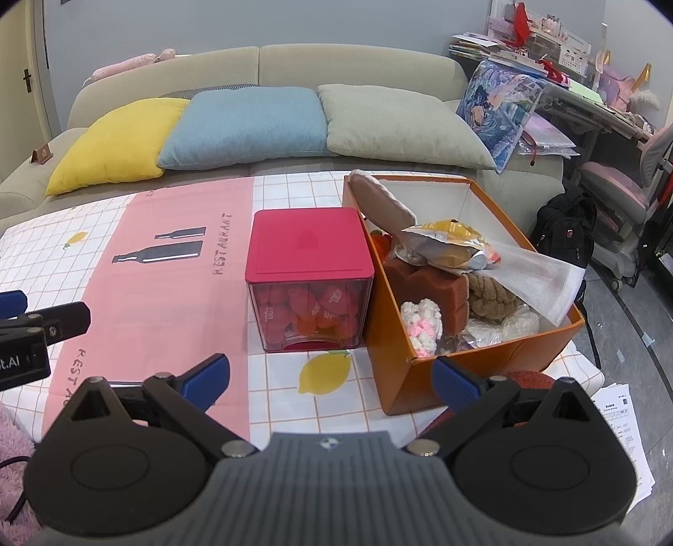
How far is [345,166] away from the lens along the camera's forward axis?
0.711 metres

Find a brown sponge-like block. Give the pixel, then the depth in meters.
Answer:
(433,290), 0.312 meters

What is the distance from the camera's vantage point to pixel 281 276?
0.278m

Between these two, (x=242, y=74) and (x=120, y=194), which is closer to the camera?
(x=120, y=194)

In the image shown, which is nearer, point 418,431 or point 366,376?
point 418,431

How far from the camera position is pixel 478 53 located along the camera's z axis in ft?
3.358

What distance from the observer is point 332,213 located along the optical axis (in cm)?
34.8

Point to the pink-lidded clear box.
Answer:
(310,279)

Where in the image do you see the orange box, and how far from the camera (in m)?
(401, 381), 0.248 m

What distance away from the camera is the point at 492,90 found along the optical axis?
0.742 meters

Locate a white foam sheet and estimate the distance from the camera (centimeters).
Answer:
(543,277), 28.8 centimeters

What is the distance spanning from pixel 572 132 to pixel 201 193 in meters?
1.906

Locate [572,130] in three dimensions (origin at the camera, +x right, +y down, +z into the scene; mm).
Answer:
(1346, -862, 1224)

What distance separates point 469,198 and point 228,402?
446mm

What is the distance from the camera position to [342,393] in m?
0.320

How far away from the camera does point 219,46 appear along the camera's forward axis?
42.61 inches

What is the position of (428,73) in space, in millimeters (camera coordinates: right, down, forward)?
(435, -958, 1149)

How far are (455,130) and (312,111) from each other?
37.2 centimetres

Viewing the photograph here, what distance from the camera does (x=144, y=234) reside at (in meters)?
0.505

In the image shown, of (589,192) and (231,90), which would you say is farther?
(589,192)

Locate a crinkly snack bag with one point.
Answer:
(450, 246)

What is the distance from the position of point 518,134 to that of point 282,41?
1104mm
